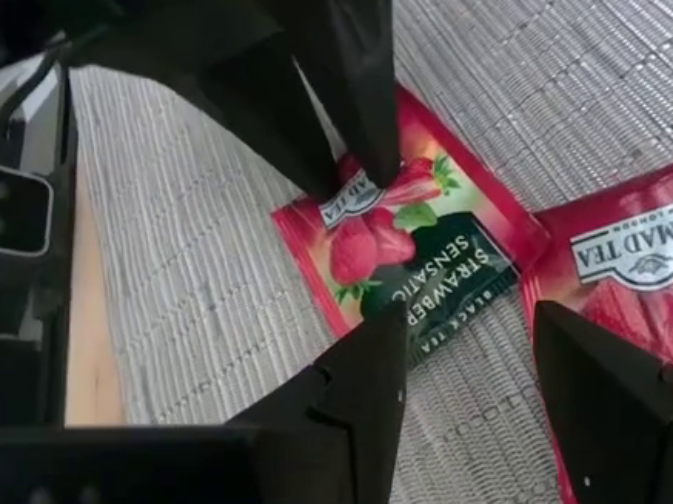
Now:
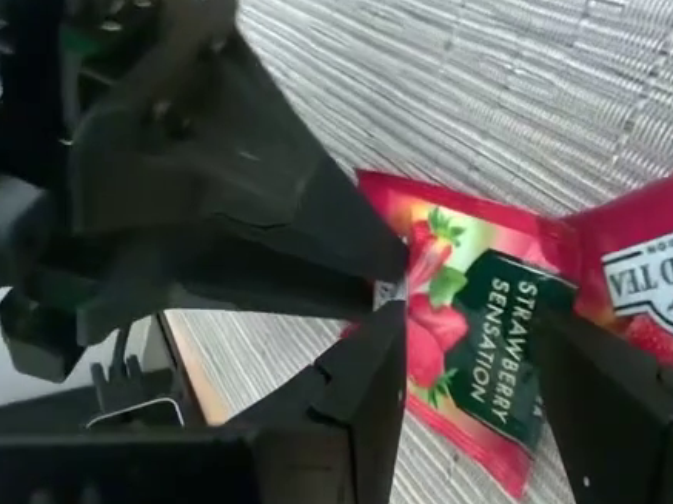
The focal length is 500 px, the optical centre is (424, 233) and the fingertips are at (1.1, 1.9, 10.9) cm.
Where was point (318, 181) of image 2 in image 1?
[380, 67]
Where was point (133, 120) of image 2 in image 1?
out of view
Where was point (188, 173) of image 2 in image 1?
out of view
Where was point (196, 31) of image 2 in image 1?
out of view
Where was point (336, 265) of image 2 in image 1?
[342, 141]
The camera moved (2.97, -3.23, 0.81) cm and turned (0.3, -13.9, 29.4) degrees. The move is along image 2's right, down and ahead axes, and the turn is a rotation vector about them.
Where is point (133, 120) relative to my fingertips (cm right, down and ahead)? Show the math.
Match in image 1: out of view, so can't triangulate
Depth ~ 10.5 cm
Right of the camera = (x - centre x) * depth / focal length = (133 - 424) * 10.5 / 500 = -6.1 cm
Down from the camera = (y - centre y) * depth / focal length = (120 - 233) * 10.5 / 500 = -2.4 cm
From the fingertips = (right, down, depth) - fingertips = (-6.1, -2.4, 10.5) - (1.1, 1.9, 10.9) = (-7.2, -4.3, -0.4) cm
Is that point where the fingertips would close? no
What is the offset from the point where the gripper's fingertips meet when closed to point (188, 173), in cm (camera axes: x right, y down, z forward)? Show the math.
Match in image 1: out of view, so can't triangulate
Depth ~ 11.3 cm
Right of the camera = (x - centre x) * depth / focal length = (188 - 424) * 11.3 / 500 = -5.3 cm
Down from the camera = (y - centre y) * depth / focal length = (173 - 233) * 11.3 / 500 = -1.4 cm
From the fingertips = (right, down, depth) - fingertips = (-5.3, -1.4, 11.3) - (1.1, 1.9, 10.9) = (-6.4, -3.3, 0.4) cm
Is that point where the fingertips would close? no
